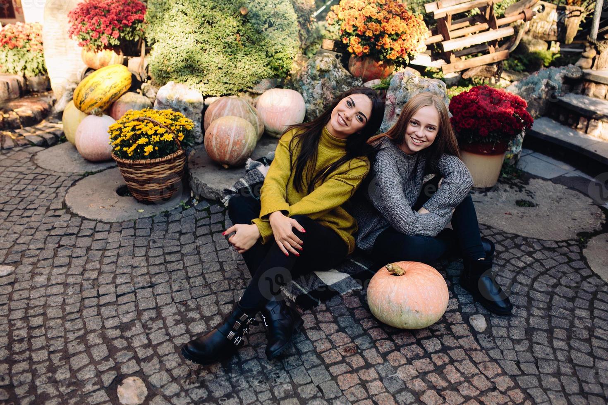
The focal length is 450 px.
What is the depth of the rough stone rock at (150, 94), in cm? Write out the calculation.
Opposite edges: (141, 85), (155, 99)
Actual span ≈ 27.2 cm
Apparent span = √((155 - 141)² + (99 - 85)²) = 20 px
Depth = focal length · actual span / apparent span = 450 · 27.2 / 20 = 612.0 cm
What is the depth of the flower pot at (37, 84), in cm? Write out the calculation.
Opposite edges: (26, 83), (49, 83)
Actual span ≈ 37.1 cm
Apparent span = 49 - 26 = 23 px
Depth = focal length · actual span / apparent span = 450 · 37.1 / 23 = 725.9 cm
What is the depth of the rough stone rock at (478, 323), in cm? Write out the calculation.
Opposite edges: (479, 314), (479, 332)
Actual span ≈ 12.1 cm
Apparent span = 332 - 314 = 18 px
Depth = focal length · actual span / apparent span = 450 · 12.1 / 18 = 302.5 cm
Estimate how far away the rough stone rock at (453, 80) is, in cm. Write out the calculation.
Opposite edges: (443, 78), (461, 78)
Actual span ≈ 26.3 cm
Apparent span = 461 - 443 = 18 px
Depth = focal length · actual span / apparent span = 450 · 26.3 / 18 = 657.5 cm
